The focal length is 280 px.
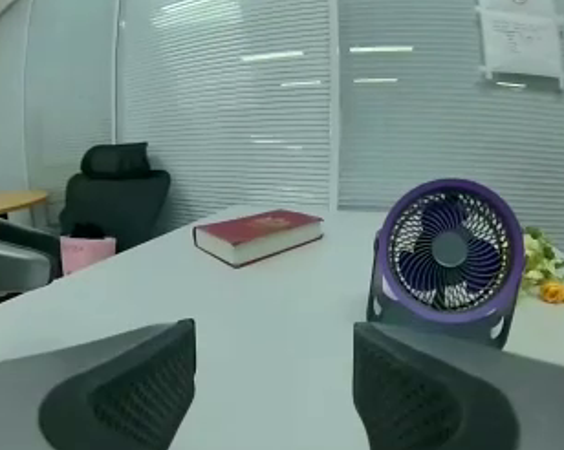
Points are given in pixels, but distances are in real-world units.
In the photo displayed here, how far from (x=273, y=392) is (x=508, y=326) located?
10.22 inches

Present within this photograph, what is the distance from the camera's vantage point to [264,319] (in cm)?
37.4

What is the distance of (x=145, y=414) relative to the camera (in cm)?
6.8

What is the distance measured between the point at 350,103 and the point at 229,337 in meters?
0.874

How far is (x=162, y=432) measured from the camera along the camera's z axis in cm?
7.6

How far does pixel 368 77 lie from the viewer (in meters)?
0.875

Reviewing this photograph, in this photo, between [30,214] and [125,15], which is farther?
[30,214]

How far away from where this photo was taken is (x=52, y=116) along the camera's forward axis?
4.545 feet

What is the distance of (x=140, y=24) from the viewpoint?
1.057 m

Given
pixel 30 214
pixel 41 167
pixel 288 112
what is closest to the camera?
pixel 288 112

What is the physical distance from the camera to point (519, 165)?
0.798m

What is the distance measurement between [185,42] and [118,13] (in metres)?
0.534

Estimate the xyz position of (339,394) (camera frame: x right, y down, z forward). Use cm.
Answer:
(5.6, 16.4, 24.9)

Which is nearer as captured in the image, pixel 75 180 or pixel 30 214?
pixel 75 180

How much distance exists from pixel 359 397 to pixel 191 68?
1.272 meters

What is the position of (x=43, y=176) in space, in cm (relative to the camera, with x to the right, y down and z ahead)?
(-166.7, -29.6, 154.0)

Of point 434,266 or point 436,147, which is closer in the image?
point 434,266

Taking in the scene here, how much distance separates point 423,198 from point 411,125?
73.0 cm

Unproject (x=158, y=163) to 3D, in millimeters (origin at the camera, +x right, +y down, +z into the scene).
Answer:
(-581, -280, 1206)

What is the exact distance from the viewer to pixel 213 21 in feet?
3.152

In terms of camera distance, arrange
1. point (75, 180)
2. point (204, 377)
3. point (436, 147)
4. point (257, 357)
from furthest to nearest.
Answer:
point (75, 180)
point (436, 147)
point (257, 357)
point (204, 377)

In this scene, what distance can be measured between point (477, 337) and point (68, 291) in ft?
1.968

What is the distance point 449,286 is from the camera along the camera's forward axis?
27.3 cm
